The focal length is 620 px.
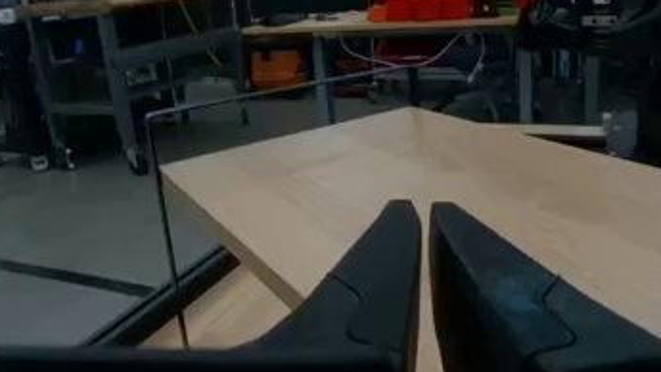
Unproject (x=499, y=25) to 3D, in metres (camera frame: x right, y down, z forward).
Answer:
(0.716, -0.676, 2.533)

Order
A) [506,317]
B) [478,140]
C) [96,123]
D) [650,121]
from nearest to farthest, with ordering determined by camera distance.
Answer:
[506,317] → [478,140] → [650,121] → [96,123]

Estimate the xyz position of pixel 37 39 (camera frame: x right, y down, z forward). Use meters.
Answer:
(-1.467, -0.740, 3.167)

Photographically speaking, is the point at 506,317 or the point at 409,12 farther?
the point at 409,12

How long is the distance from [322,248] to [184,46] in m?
3.41

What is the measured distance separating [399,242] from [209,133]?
3.60 m

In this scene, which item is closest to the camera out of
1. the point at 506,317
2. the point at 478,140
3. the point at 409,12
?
the point at 506,317

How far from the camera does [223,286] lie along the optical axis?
20.82 inches

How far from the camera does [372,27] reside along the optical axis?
281.1 cm

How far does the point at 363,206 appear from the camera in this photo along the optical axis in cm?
28.0

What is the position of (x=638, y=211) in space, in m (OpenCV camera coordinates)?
(0.126, 0.011, 0.246)

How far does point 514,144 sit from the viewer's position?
34.0 centimetres

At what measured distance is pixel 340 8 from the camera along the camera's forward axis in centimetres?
380.8

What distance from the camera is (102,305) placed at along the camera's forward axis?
235.3 centimetres

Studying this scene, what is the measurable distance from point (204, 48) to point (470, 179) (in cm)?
343.7

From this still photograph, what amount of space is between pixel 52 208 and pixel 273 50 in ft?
4.69

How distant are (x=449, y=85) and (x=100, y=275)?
82.90 inches

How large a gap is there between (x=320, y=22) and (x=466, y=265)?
3136 mm

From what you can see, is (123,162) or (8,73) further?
(123,162)

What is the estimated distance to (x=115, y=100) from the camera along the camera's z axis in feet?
10.62

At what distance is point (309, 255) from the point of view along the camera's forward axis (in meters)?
0.24

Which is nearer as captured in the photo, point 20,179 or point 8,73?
point 8,73

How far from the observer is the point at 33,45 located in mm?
3160
